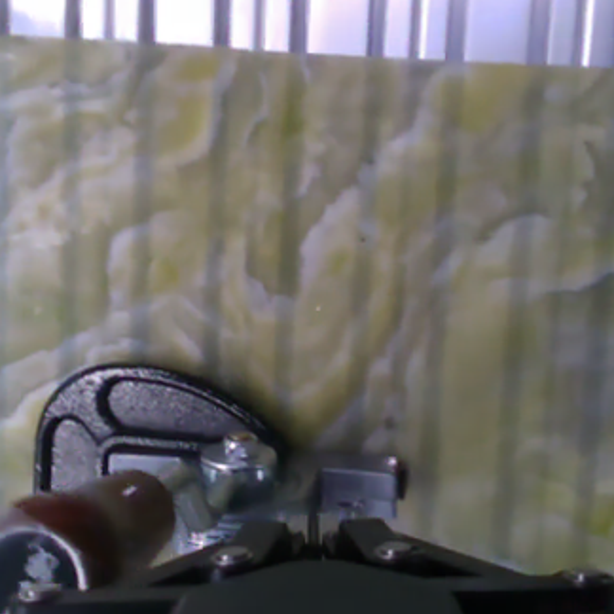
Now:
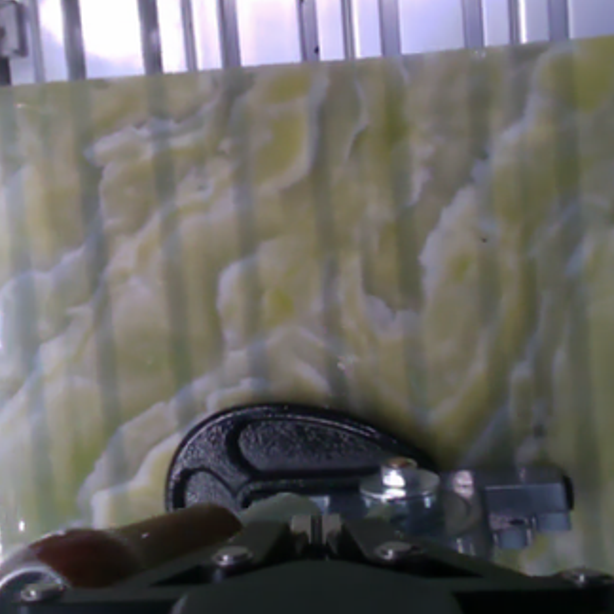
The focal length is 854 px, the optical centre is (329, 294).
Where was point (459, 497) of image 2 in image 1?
[294, 474]
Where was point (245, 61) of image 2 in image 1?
[159, 38]
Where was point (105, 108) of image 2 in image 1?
[22, 65]
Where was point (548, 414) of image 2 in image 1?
[400, 410]
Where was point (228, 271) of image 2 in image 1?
[121, 236]
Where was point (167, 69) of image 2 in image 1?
[85, 35]
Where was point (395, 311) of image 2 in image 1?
[271, 295]
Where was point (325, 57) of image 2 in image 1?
[234, 45]
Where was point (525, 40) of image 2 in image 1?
[423, 57]
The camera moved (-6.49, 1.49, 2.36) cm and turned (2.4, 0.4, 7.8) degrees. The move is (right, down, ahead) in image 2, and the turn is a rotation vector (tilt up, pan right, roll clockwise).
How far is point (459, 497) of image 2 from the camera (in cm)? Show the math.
Match in image 1: (294, 474)
Lens distortion: small
With the camera's turn undone = (294, 474) rotated by (-2.4, -0.4, -7.8) degrees = (315, 515)
Parallax in x = 315 − 459 = -144 px
Pixels from centre = 315 − 329 = -14 px
Depth = (focal length × move right − pixels from centre × move ahead) ÷ parallax = (854 × (-6.49) − (-14) × 2.36) ÷ (-144) = (-5542.46 − (-33.04)) ÷ (-144) = -5509.42 ÷ (-144) = 38.3 cm
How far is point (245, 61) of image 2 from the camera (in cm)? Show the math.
Match in image 1: (159, 38)
Lens distortion: small
With the camera's turn undone = (159, 38) rotated by (-2.4, -0.4, -7.8) degrees = (124, 102)
Parallax in x = 124 − 245 = -121 px
Pixels from centre = 124 − 329 = -205 px
Depth = (focal length × move right − pixels from centre × move ahead) ÷ parallax = (854 × (-6.49) − (-205) × 2.36) ÷ (-121) = (-5542.46 − (-483.8)) ÷ (-121) = -5058.66 ÷ (-121) = 41.8 cm
